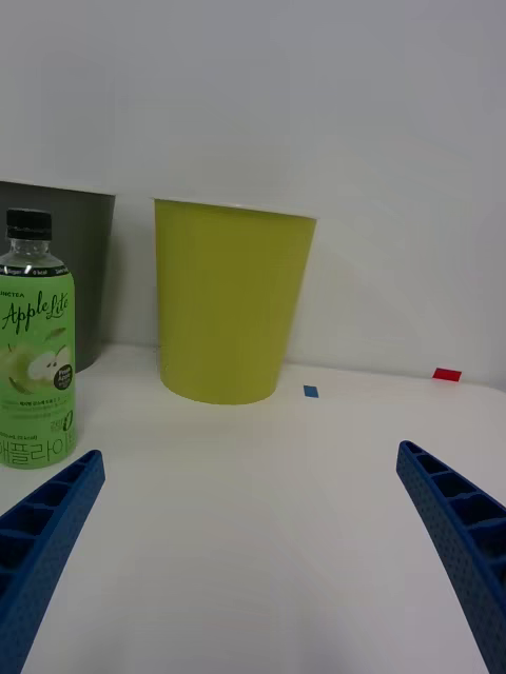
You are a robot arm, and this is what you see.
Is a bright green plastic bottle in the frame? yes
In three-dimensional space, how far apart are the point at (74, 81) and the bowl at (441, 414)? not in the image
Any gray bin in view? yes
